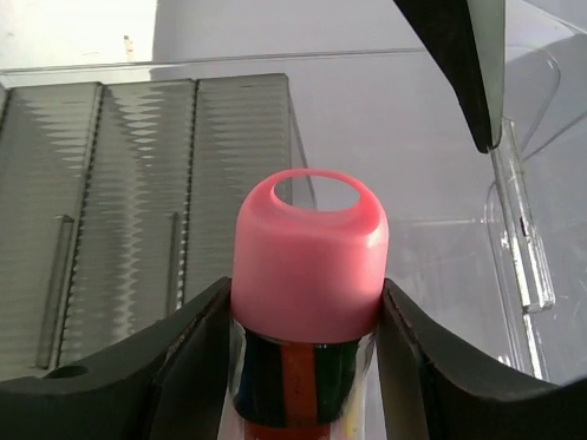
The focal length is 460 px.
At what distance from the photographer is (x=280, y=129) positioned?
0.871 ft

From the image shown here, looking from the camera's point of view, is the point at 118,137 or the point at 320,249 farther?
the point at 118,137

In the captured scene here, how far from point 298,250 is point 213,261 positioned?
13.7 centimetres

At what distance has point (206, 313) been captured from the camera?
11.4 centimetres

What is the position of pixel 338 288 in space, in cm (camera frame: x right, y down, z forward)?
(1.1, 1.6, 10.8)

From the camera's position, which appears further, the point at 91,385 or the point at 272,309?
the point at 272,309

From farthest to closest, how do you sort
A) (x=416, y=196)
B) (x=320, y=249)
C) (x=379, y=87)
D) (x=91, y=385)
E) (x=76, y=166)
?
(x=379, y=87)
(x=416, y=196)
(x=76, y=166)
(x=320, y=249)
(x=91, y=385)

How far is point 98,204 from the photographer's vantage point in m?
0.24

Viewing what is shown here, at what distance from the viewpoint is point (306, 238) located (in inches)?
4.16

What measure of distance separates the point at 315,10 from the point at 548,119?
0.975 ft

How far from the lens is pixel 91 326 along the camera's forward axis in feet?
0.73

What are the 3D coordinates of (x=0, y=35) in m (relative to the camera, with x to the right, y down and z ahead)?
(-0.164, -0.103, 0.272)

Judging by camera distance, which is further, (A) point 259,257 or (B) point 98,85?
(B) point 98,85

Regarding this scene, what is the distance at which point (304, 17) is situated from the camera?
22.03 inches

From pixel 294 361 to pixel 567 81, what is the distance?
0.52m

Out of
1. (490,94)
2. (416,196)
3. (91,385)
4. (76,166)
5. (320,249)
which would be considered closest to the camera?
(91,385)

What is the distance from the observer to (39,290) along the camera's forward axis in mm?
230

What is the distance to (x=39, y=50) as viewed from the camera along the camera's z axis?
0.31 m

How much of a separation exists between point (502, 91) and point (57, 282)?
215 mm

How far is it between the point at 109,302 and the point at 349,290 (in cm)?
15.7

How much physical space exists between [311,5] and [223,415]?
0.54 meters

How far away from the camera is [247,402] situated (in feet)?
0.38

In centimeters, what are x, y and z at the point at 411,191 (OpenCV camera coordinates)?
(12.1, -2.9, 46.7)
